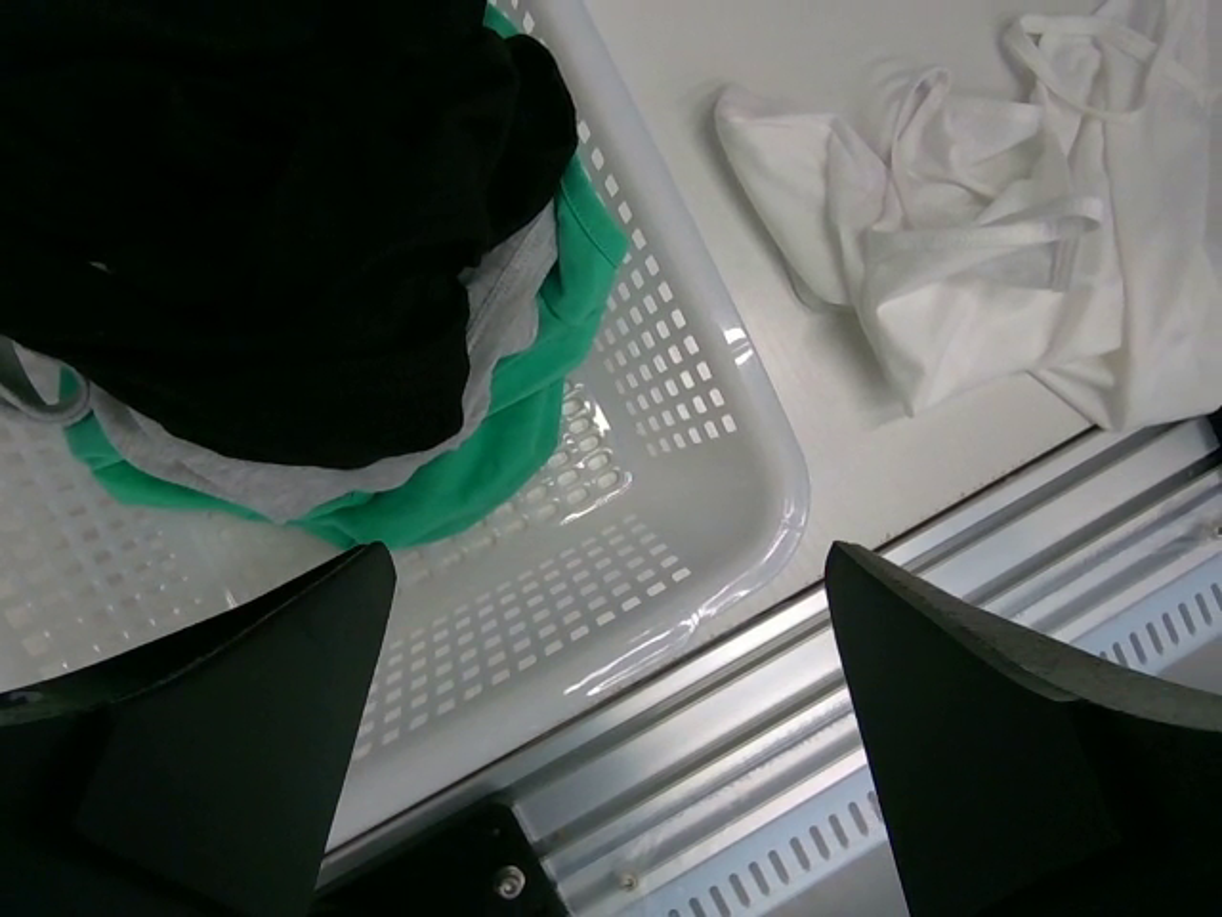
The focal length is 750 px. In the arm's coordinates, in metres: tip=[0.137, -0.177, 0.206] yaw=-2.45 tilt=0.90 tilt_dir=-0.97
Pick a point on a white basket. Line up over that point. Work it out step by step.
White basket: at (663, 511)
Going straight down, the gripper lands at: (564, 512)
Error right in the image ~ 0.040 m
Error up in the image ~ 0.002 m
Image right, in the arm's axes = (cos(yaw), sin(yaw)) = (cos(-2.45), sin(-2.45)) = (-0.770, -0.638)
Image up, in the arm's axes = (-sin(yaw), cos(yaw)) = (0.638, -0.770)
Move = error right * image right + error up * image up = 0.040 * (-0.770, -0.638) + 0.002 * (0.638, -0.770) = (-0.030, -0.027) m
Goal = tip + move = (0.137, -0.177) + (-0.030, -0.027) = (0.107, -0.204) m
Distance to move = sqrt((-0.030)**2 + (-0.027)**2) = 0.040 m
Lined up before the move (within 0.02 m)? 0.040 >= 0.02, so no
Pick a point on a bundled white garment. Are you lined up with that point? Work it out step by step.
Bundled white garment: at (999, 237)
Going straight down, the gripper lands at: (564, 512)
Error right in the image ~ 0.173 m
Error up in the image ~ 0.114 m
Image right, in the arm's axes = (cos(yaw), sin(yaw)) = (cos(-2.45), sin(-2.45)) = (-0.770, -0.638)
Image up, in the arm's axes = (-sin(yaw), cos(yaw)) = (0.638, -0.770)
Move = error right * image right + error up * image up = 0.173 * (-0.770, -0.638) + 0.114 * (0.638, -0.770) = (-0.060, -0.198) m
Goal = tip + move = (0.137, -0.177) + (-0.060, -0.198) = (0.077, -0.375) m
Distance to move = sqrt((-0.060)**2 + (-0.198)**2) = 0.207 m
Lined up (within 0.02 m)? 0.207 >= 0.02, so no
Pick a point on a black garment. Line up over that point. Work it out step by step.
Black garment: at (252, 190)
Going straight down, the gripper lands at: (564, 512)
Error right in the image ~ -0.092 m
Error up in the image ~ 0.094 m
Image right, in the arm's axes = (cos(yaw), sin(yaw)) = (cos(-2.45), sin(-2.45)) = (-0.770, -0.638)
Image up, in the arm's axes = (-sin(yaw), cos(yaw)) = (0.638, -0.770)
Move = error right * image right + error up * image up = -0.092 * (-0.770, -0.638) + 0.094 * (0.638, -0.770) = (0.131, -0.014) m
Goal = tip + move = (0.137, -0.177) + (0.131, -0.014) = (0.268, -0.191) m
Distance to move = sqrt(0.131**2 + (-0.014)**2) = 0.132 m
Lined up before the move (within 0.02 m)? 0.132 >= 0.02, so no
